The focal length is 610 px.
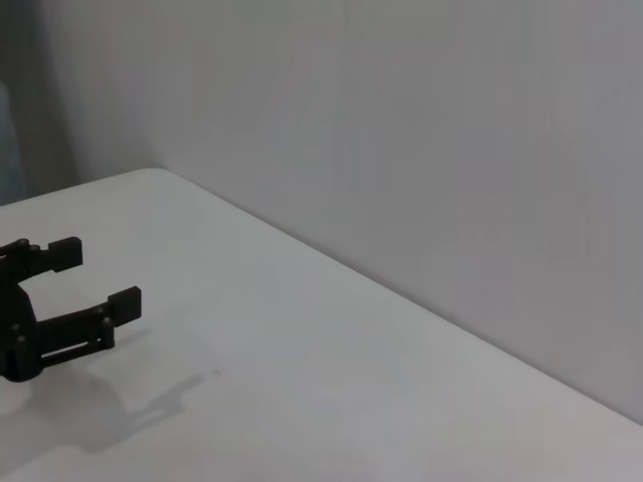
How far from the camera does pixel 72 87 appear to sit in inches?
30.17

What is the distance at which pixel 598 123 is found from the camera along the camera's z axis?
0.327 meters

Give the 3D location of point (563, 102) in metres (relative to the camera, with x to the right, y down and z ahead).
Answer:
(0.128, -0.077, 0.336)

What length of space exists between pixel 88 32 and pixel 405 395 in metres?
0.540

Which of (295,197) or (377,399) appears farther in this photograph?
(295,197)

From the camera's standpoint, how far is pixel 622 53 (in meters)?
0.304

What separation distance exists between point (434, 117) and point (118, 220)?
0.332 metres

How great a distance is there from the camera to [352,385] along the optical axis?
40.5 centimetres

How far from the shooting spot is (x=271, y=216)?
0.583 metres

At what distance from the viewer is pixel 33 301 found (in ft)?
1.530

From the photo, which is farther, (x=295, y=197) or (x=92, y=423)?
(x=295, y=197)

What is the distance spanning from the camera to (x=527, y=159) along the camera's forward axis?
0.365 metres

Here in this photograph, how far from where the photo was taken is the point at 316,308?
1.565 feet

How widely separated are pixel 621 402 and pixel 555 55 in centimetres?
22.2

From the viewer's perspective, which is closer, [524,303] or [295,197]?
[524,303]

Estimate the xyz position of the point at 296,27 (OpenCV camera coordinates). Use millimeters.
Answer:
(-24, -162, 460)

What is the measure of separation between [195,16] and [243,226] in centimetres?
19.3

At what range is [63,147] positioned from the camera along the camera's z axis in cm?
86.8

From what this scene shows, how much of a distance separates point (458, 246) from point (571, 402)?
12.6 cm

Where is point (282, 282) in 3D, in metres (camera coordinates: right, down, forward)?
(-0.038, 0.034, 0.507)

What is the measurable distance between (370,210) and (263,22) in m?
0.171
